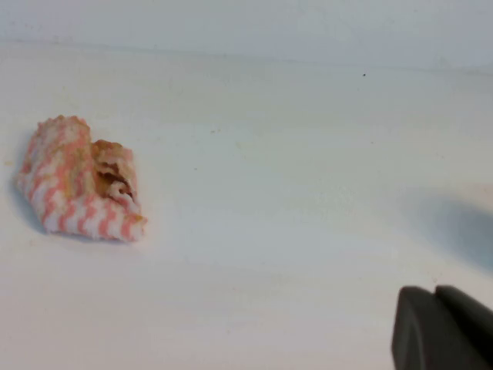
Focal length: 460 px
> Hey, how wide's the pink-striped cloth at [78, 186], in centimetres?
My estimate is 9.4 centimetres.
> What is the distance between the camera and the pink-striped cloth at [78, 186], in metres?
0.329 metres.
